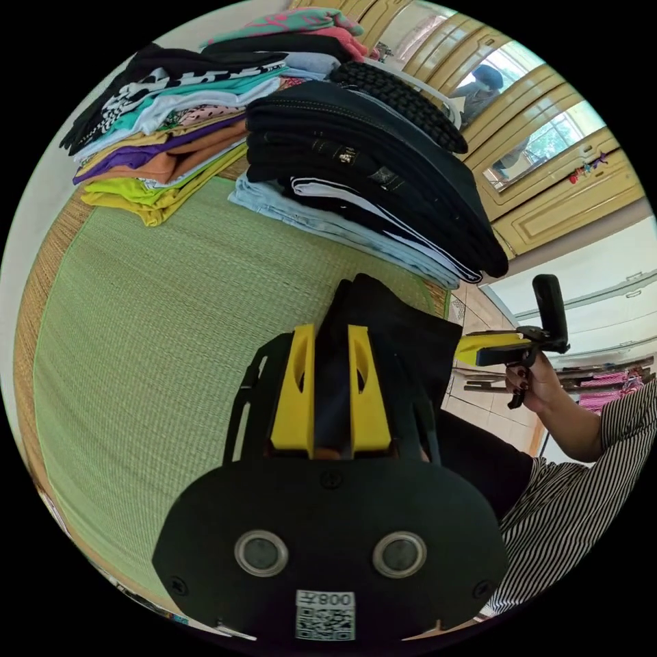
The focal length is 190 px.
(1) i need the depth for the surface at (170, 400)
Solution: approximately 23.2 cm
(2) The surface at (266, 169) and the surface at (462, 464): distance?
Solution: approximately 63.6 cm
(3) Along the optical axis, what's the offset from the surface at (273, 486) to the surface at (266, 169)?
Solution: approximately 17.2 cm
(4) Can you tell how far the surface at (462, 464) is from the camera?
Solution: approximately 28.5 cm
(5) How far away does the surface at (220, 430) sit from the point where this was shot?
Solution: approximately 25.0 cm
